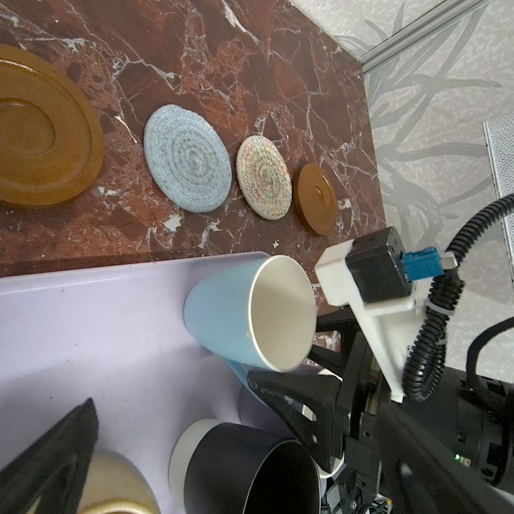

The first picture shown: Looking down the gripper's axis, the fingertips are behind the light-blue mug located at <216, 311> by five inches.
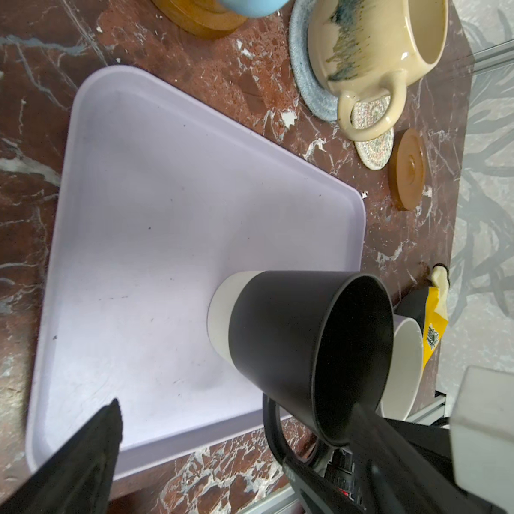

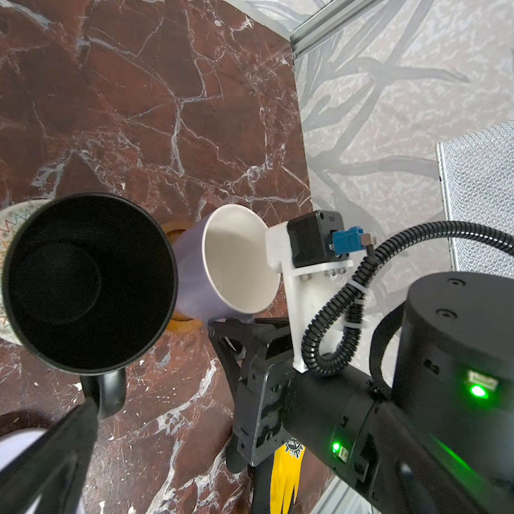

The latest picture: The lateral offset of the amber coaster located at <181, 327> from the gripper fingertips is two inches to the left.
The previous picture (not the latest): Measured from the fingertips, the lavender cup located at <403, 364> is ten inches away.
